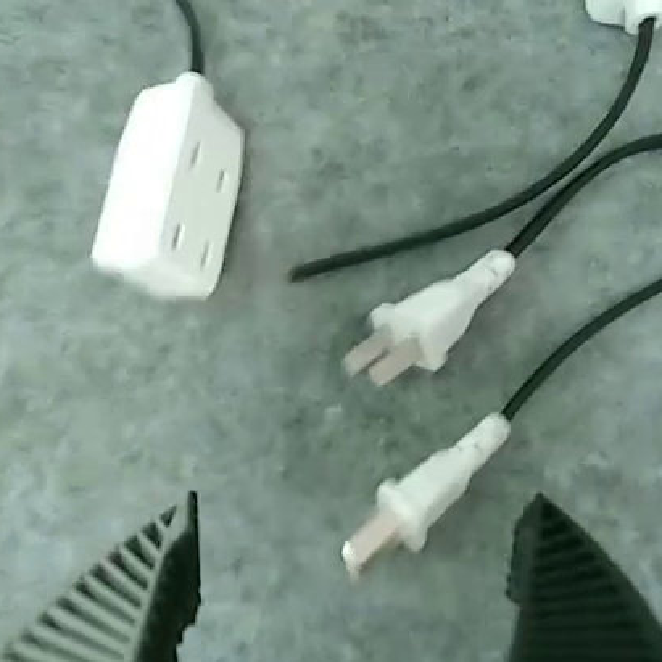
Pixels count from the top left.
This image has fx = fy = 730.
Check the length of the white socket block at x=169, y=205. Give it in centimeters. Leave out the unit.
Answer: 5.1
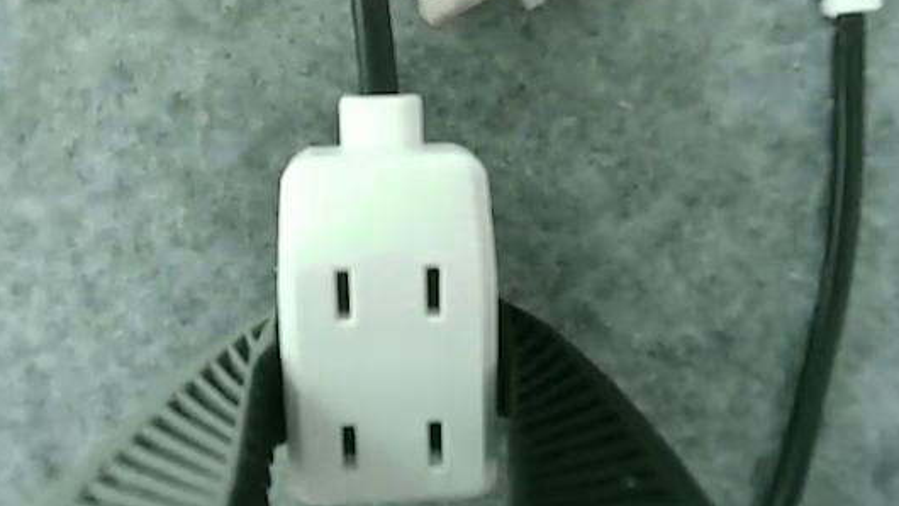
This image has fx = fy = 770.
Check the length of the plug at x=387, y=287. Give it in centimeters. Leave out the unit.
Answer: 4.9
